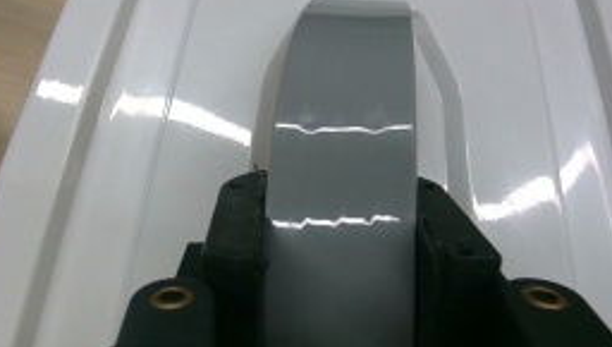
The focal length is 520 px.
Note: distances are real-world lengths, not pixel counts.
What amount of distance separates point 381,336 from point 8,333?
69mm

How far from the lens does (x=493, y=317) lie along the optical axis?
0.075m

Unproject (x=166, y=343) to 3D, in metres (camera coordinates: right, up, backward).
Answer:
(-0.017, -0.020, -0.061)

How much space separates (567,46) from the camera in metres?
0.162

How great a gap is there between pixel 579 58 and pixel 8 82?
0.302 m

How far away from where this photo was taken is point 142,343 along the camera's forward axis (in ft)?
0.199

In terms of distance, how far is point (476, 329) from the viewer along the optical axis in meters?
0.077

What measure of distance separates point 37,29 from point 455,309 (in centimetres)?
33.9

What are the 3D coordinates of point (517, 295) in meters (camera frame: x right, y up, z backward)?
(0.029, -0.017, -0.072)

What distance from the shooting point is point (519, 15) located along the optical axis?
16.6 centimetres

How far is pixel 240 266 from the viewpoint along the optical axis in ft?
0.243

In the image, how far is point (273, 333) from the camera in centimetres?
8.4

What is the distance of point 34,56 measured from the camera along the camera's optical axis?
0.318 metres

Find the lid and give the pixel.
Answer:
[541, 132]
